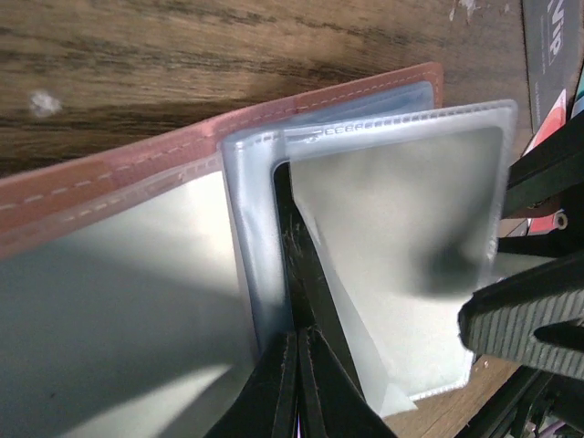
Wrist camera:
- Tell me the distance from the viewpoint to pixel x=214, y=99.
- Estimated at 6.9 centimeters.
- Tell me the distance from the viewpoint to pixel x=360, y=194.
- Estimated at 8.3 centimeters.
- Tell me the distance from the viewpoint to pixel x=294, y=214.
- Estimated at 7.6 centimeters.
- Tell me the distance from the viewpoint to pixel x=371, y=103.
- Estimated at 8.8 centimeters.
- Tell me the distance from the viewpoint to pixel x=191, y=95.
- Estimated at 6.5 centimeters.
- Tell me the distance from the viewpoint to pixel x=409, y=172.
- Estimated at 8.4 centimeters.
